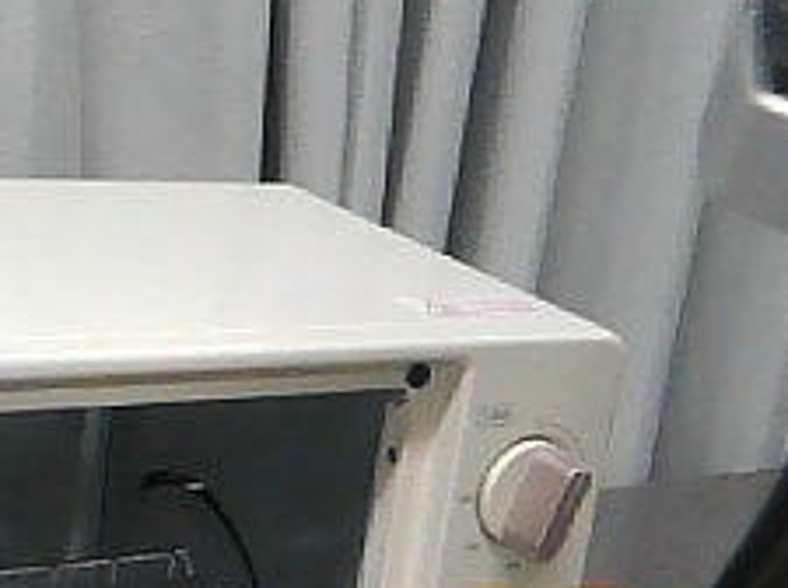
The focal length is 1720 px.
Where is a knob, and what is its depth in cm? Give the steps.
Pixel: (530, 495)
Edges: (504, 547), (556, 443)
Span in the image = sqrt((556 - 504)^2 + (547 - 443)^2) = 116 px
Real span ≈ 3.6 cm
Distance from the camera = focal length * real span / span in the image = 1720 * 3.6 / 116 = 53.4 cm
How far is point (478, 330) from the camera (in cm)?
52.2
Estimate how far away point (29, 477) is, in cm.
70.1
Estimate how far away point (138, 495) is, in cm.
68.0
